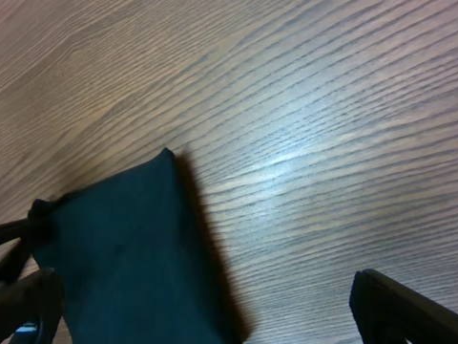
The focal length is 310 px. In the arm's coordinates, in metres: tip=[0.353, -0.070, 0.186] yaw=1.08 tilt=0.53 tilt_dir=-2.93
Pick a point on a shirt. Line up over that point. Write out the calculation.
Shirt: at (134, 249)
Where the gripper would land: (284, 202)
Error right in the image ~ -0.141 m
Error up in the image ~ -0.050 m
Image right, in the arm's axes = (cos(yaw), sin(yaw)) = (cos(1.08), sin(1.08)) = (0.471, 0.882)
Image up, in the arm's axes = (-sin(yaw), cos(yaw)) = (-0.882, 0.471)
Move = error right * image right + error up * image up = -0.141 * (0.471, 0.882) + (-0.050) * (-0.882, 0.471) = (-0.022, -0.148) m
New position = tip + move = (0.353, -0.070) + (-0.022, -0.148) = (0.331, -0.218) m
Distance to move = sqrt((-0.022)**2 + (-0.148)**2) = 0.150 m
Lined up before moving (within 0.02 m)? 0.150 >= 0.02, so no
